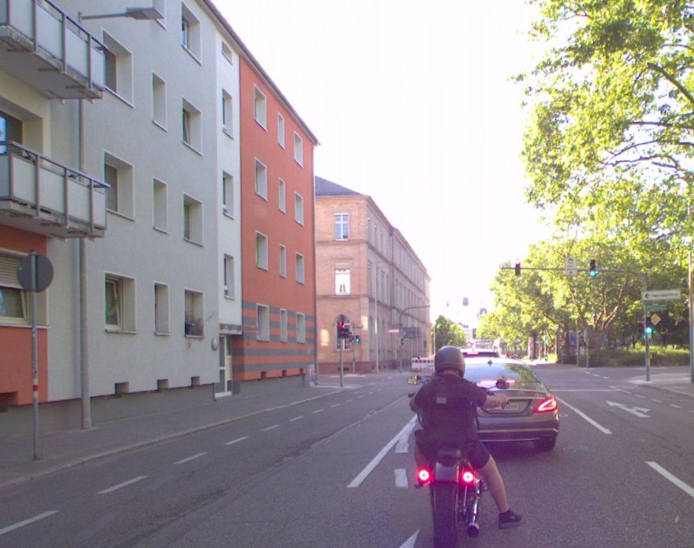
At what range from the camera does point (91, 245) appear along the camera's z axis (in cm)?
1533

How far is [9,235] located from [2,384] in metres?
2.66

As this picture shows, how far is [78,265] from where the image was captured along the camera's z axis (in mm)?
14811

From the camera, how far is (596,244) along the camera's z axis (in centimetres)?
4635

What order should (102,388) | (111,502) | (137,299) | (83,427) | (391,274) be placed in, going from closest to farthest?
1. (111,502)
2. (83,427)
3. (102,388)
4. (137,299)
5. (391,274)

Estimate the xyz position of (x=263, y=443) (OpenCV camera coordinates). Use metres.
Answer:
(-1.42, 3.06, 11.71)

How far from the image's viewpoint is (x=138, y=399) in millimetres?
17004

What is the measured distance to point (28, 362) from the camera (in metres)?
13.2

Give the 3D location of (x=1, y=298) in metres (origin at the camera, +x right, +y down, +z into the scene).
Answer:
(-6.39, 0.57, 13.74)

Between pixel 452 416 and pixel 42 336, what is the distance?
35.7ft

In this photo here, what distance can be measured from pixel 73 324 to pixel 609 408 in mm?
12577

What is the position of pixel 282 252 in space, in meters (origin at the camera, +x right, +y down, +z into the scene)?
(-2.45, -0.82, 28.61)

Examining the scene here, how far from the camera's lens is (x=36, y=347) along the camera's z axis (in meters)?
13.4

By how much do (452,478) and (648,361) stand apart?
47823 millimetres

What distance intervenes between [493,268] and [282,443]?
6488 centimetres

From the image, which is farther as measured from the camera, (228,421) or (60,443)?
(228,421)

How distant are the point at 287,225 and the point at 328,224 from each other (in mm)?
21955

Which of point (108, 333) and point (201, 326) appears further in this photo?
point (201, 326)

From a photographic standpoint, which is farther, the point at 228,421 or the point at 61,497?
the point at 228,421

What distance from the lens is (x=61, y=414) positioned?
1417 centimetres

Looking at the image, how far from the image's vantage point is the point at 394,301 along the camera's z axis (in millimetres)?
61434

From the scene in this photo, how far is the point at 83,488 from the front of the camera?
8.43 metres

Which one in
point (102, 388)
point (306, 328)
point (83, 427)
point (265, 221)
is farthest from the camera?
point (306, 328)
